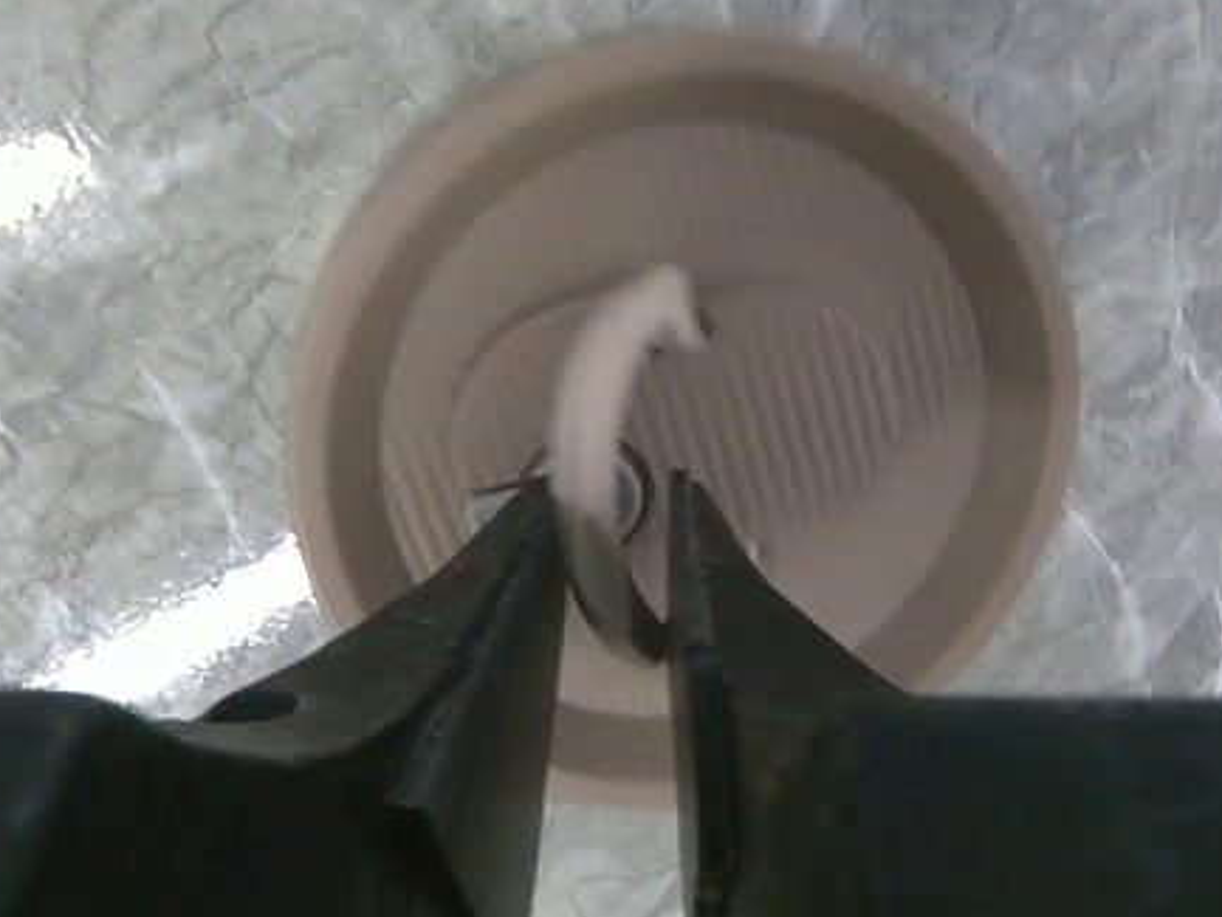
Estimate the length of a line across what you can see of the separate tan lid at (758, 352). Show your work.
Physical size ≈ 12.1 cm
Opposite edges: (315, 305), (1076, 386)
Size in the image = √((1076 - 315)² + (386 - 305)²) = 765 px
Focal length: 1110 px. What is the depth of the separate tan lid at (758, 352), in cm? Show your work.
Distance = focal length × physical size / size in the image = 1110 × 12.1 / 765 = 17.6 cm
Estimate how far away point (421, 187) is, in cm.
15.2
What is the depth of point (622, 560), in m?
0.163
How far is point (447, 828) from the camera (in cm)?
7.9
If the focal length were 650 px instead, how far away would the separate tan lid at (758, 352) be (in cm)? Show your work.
Distance = focal length × physical size / size in the image = 650 × 12.1 / 765 = 10.3 cm
